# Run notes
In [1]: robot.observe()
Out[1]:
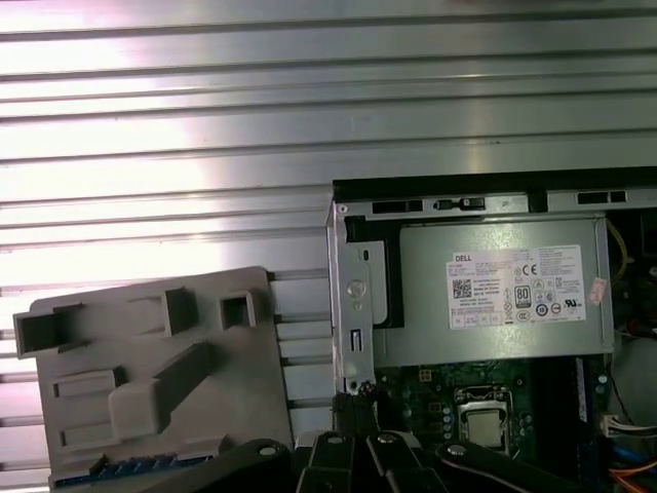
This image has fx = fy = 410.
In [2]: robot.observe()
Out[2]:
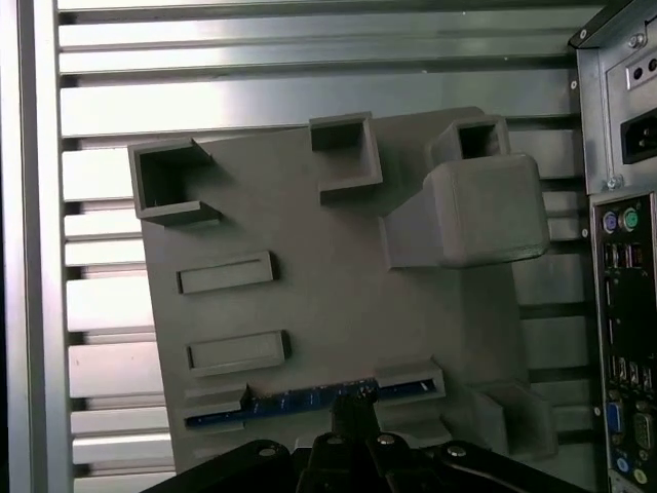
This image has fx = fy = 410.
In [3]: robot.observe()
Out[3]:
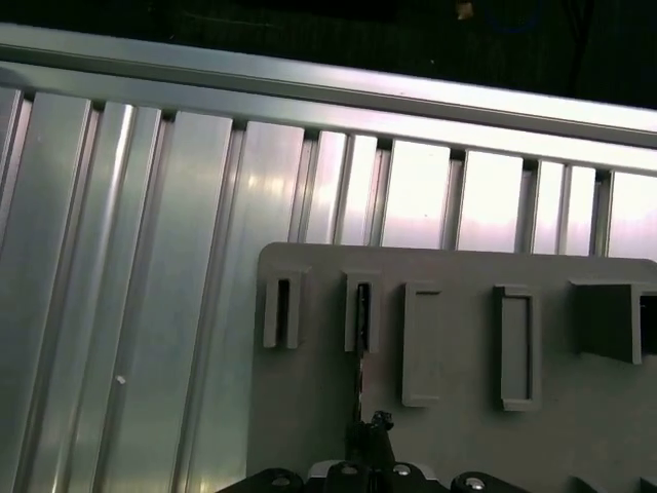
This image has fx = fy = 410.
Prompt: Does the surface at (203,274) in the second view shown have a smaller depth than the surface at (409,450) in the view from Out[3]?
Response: No

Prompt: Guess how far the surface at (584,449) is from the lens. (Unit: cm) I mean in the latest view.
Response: 20.1cm

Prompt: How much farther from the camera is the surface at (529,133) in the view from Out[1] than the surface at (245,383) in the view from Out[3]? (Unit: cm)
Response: 18.3cm

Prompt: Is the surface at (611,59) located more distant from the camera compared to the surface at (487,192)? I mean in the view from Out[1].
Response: Yes

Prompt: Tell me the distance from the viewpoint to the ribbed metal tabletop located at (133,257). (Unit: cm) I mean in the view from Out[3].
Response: 20.8cm

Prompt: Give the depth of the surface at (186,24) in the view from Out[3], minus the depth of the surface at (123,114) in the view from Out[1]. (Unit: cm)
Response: 63.9cm

